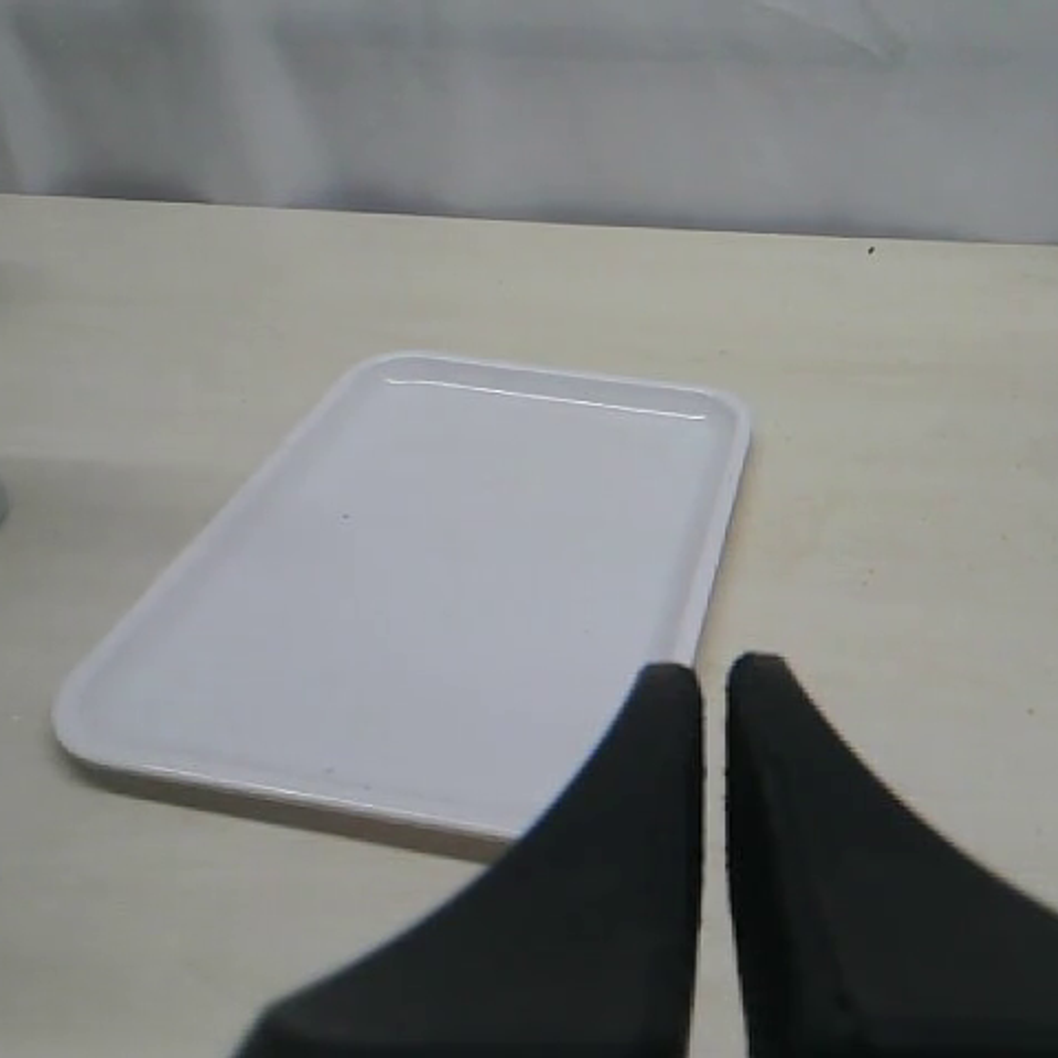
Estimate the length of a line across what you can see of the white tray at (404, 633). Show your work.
Physical span ≈ 19.6 cm
Edges: (192, 542), (698, 631)
Span in pixels = √((698 - 192)² + (631 - 542)²) = 514 px
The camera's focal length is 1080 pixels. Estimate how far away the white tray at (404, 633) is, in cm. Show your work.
Distance = focal length · physical span / span in pixels = 1080 · 19.6 / 514 = 41.2 cm
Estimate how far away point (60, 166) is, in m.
0.719
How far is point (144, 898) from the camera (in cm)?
30.4
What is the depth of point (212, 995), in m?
0.283
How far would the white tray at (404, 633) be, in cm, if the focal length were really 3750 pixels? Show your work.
Distance = focal length · physical span / span in pixels = 3750 · 19.6 / 514 = 143.0 cm
